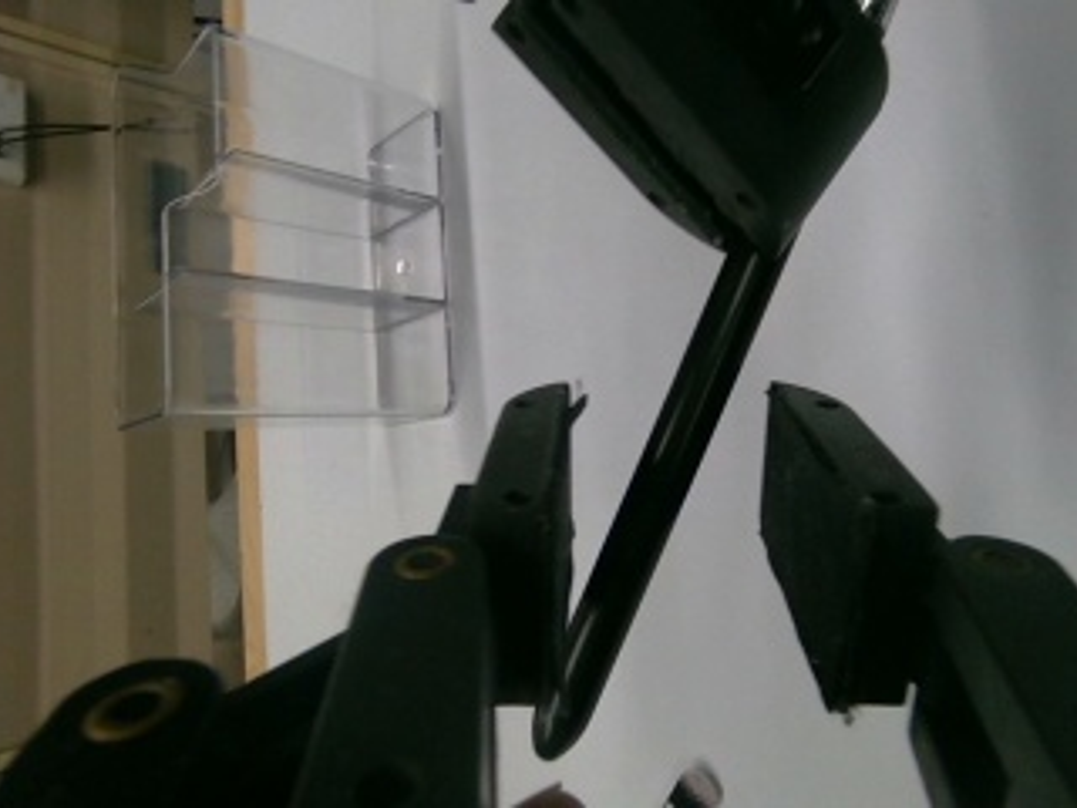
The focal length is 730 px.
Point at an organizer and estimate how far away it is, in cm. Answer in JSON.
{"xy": [281, 301], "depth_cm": 23.8}
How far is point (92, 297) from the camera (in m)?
1.28
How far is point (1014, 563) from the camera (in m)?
0.07
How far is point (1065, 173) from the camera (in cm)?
14.0
